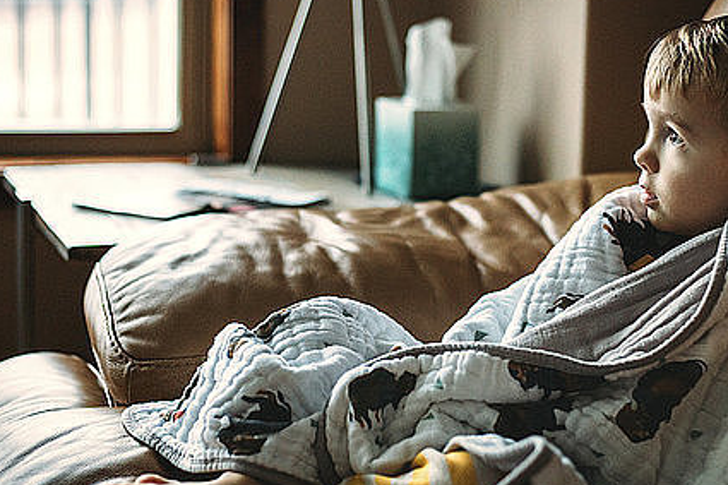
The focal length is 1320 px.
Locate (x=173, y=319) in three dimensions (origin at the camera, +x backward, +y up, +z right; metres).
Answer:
(-1.53, -0.09, -0.22)

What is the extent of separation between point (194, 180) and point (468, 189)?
50 centimetres

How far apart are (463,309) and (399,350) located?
386 mm

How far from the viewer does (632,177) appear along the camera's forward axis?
186 cm

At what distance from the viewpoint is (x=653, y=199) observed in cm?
135

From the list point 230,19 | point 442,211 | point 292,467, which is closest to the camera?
point 292,467

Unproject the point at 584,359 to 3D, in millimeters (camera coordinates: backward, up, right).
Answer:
(-1275, -112, 213)

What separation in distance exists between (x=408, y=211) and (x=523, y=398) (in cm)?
69

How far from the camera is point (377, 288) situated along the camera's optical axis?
1.61 m

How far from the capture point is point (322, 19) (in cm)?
277

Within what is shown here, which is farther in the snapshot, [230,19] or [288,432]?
[230,19]

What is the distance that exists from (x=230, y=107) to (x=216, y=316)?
4.20ft

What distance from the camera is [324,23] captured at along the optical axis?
2.77 meters

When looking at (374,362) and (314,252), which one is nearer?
(374,362)

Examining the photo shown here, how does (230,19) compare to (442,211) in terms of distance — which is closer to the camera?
(442,211)

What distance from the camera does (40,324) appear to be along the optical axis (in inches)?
105

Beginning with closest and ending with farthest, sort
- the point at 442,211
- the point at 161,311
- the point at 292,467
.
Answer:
1. the point at 292,467
2. the point at 161,311
3. the point at 442,211

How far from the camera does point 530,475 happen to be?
40.6 inches

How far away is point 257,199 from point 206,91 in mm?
739

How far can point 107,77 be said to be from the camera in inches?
112

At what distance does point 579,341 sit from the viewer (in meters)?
1.28

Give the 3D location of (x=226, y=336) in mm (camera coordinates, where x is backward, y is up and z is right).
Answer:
(-1364, -97, -141)

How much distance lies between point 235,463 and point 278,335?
0.20 meters
